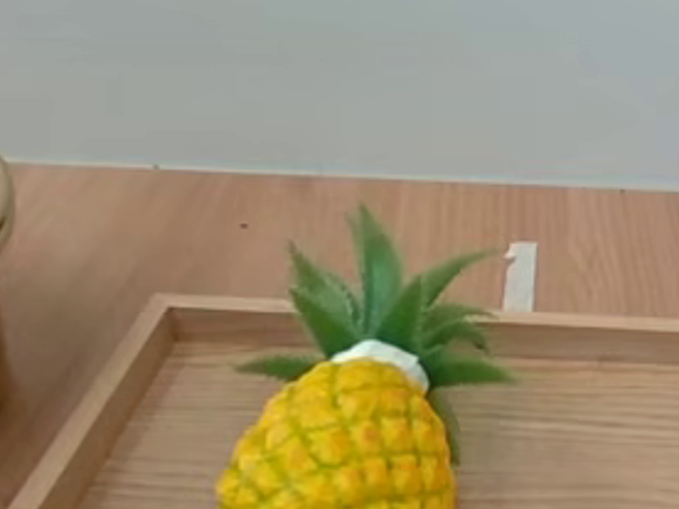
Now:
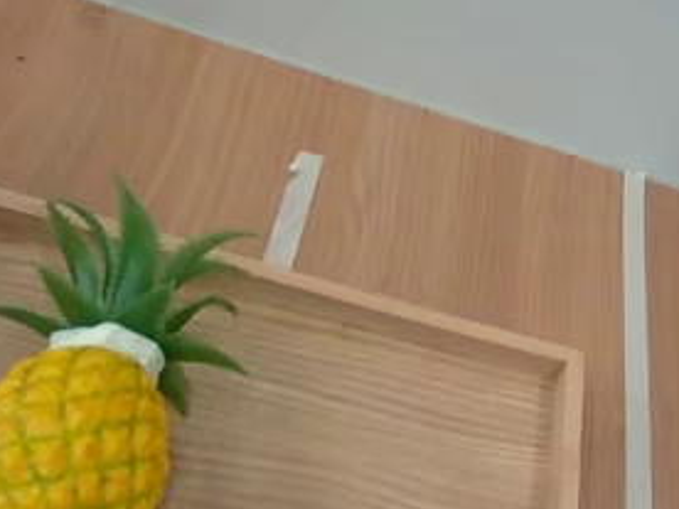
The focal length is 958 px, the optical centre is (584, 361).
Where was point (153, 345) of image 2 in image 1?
[414, 358]
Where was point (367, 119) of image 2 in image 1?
[569, 207]
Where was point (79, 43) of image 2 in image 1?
[293, 205]
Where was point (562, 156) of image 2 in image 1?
out of view
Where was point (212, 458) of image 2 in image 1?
[496, 498]
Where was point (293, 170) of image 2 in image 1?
[510, 258]
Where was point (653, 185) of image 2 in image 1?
out of view
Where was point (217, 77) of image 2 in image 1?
[420, 205]
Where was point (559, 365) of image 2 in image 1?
out of view
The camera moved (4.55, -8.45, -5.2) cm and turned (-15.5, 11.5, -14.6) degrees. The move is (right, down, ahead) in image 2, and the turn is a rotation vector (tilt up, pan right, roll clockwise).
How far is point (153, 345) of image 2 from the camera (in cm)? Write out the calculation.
Same point in image 1: (414, 358)
Lens distortion: small
Corrected for the turn = (414, 358) rotated by (15.5, -11.5, 14.6) degrees = (236, 11)
Disparity in y = 11 − 345 = -334 px
Pixels from centre = 11 − 361 = -350 px
Depth = (focal length × move down − pixels from centre × move ahead) / disparity = (958 × (-8.45) − (-350) × (-5.2)) / (-334) = (-8095.1 − 1820) / (-334) = -9915.1 / (-334) = 29.7 cm
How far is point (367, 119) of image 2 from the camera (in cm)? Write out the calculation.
Same point in image 1: (569, 207)
Lens distortion: small
Corrected for the turn = (569, 207) rotated by (15.5, -11.5, 14.6) degrees = (444, -107)
Disparity in y = -107 − 119 = -226 px
Pixels from centre = -107 − 361 = -468 px
Depth = (focal length × move down − pixels from centre × move ahead) / disparity = (958 × (-8.45) − (-468) × (-5.2)) / (-226) = (-8095.1 − 2433.6) / (-226) = -10528.7 / (-226) = 46.6 cm
